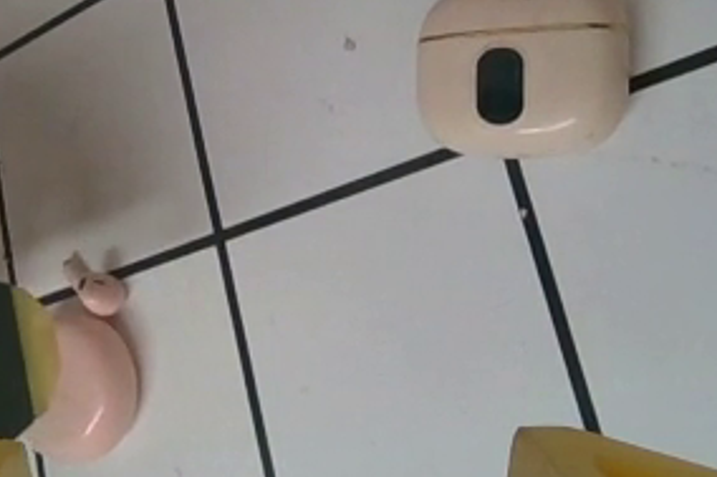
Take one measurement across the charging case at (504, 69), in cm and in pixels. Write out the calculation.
Actual span ≈ 5.2 cm
Edge pixels: (417, 69), (627, 69)
Apparent span = 627 − 417 = 210 px
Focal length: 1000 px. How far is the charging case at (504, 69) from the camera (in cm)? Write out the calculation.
Distance from the camera = focal length × actual span ÷ apparent span = 1000 × 5.2 ÷ 210 = 24.8 cm
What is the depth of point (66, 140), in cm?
36.8
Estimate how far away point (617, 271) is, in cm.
24.5
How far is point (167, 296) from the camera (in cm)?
33.1
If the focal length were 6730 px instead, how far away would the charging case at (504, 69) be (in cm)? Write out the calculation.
Distance from the camera = focal length × actual span ÷ apparent span = 6730 × 5.2 ÷ 210 = 166.6 cm
